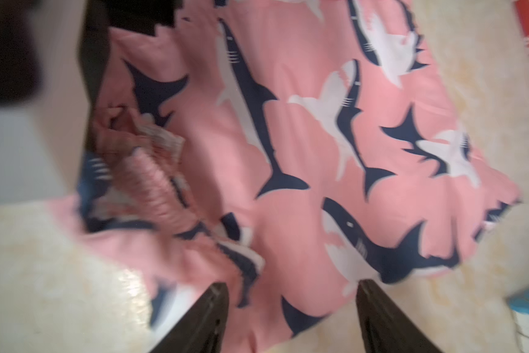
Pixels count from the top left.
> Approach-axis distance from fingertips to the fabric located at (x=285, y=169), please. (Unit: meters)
0.121
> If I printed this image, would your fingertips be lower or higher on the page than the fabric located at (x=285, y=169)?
lower
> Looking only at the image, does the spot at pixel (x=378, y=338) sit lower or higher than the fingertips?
lower
